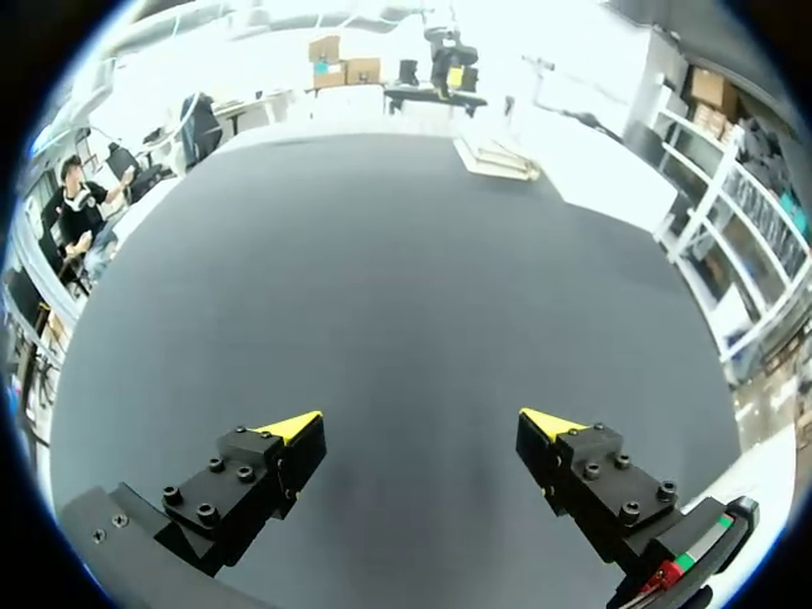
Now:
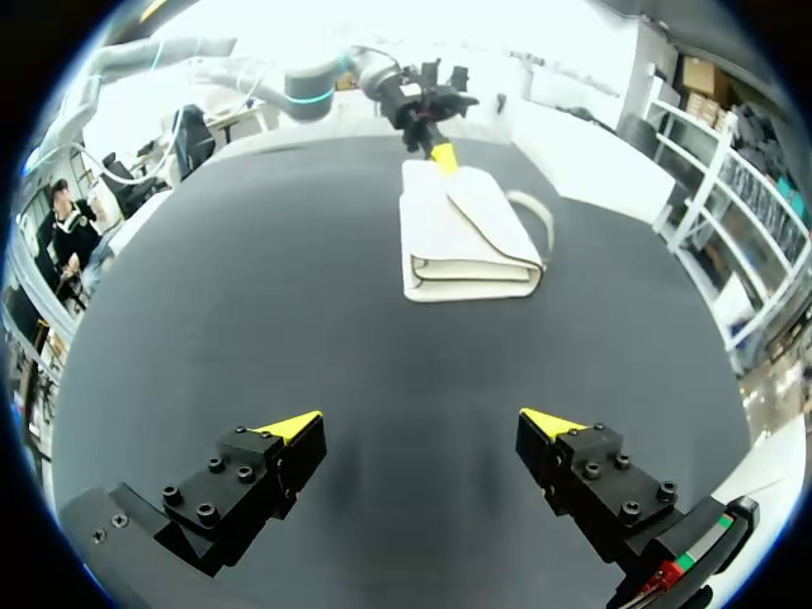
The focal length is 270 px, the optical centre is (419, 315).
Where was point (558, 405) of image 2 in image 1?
[556, 404]
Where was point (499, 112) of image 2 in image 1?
[506, 114]
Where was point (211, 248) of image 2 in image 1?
[219, 237]
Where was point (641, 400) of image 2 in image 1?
[634, 402]
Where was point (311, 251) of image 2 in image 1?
[320, 245]
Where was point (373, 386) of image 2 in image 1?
[379, 378]
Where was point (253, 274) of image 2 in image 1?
[261, 265]
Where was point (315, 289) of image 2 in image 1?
[323, 283]
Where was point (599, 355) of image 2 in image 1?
[595, 358]
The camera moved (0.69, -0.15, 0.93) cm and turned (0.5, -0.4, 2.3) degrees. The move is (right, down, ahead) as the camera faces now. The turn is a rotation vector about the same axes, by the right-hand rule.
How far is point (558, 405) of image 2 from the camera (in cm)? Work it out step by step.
Match in image 1: (556, 404)
Lens distortion: too large to triangulate
Depth by eye ~ 20.4 cm
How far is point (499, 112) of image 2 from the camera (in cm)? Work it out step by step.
Match in image 1: (506, 114)
Lens distortion: too large to triangulate
Depth by eye ~ 204.8 cm
